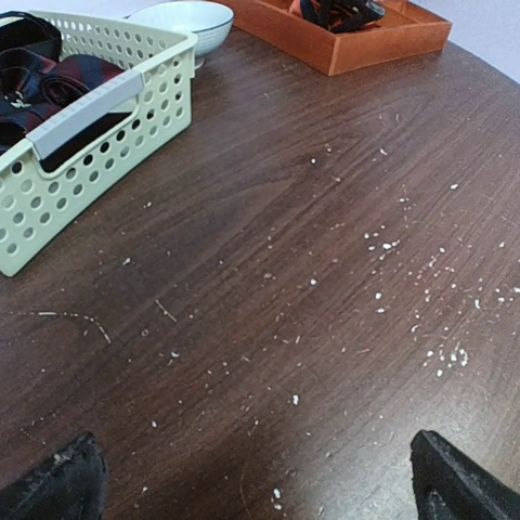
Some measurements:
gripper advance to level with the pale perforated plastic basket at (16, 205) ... 114 millimetres.
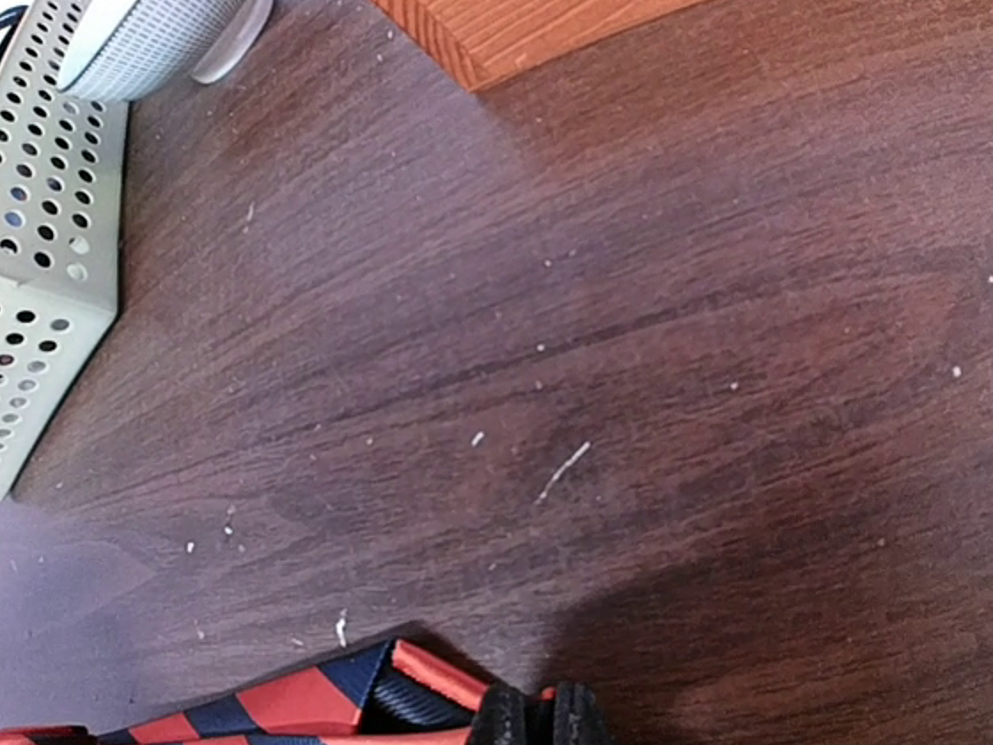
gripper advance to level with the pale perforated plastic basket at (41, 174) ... 137 millimetres.
